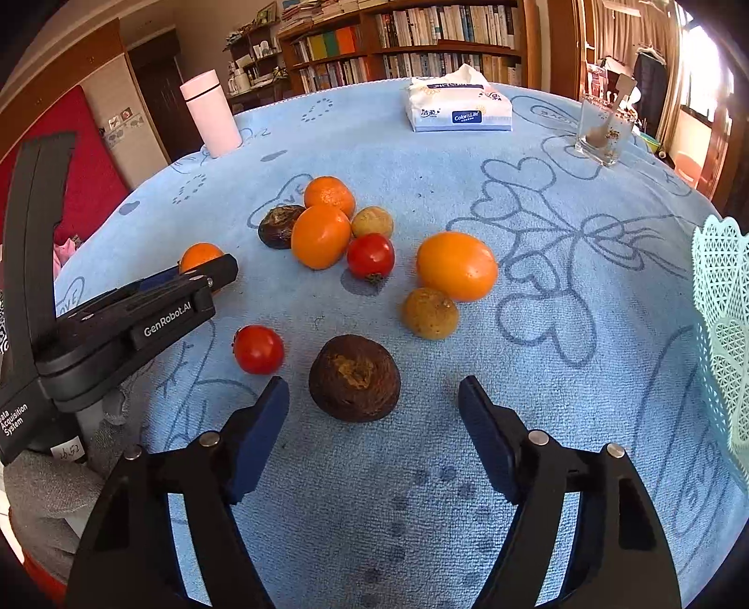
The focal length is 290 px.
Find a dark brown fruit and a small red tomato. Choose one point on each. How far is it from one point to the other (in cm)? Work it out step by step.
Dark brown fruit: pixel (355, 384), depth ≈ 11.5 cm
Small red tomato: pixel (259, 349), depth ≈ 13.4 cm
Offset in the image plane ≈ 5.0 cm
Depth offset = 13.4 − 11.5 = 1.9 cm
Distance = √(offset in the image plane² + depth offset²) = √(5.0² + 1.9²) = 5.3 cm
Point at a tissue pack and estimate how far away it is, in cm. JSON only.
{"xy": [459, 111], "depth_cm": 26.2}
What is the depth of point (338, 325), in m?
0.156
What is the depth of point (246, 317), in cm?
17.1
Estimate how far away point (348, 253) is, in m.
0.166
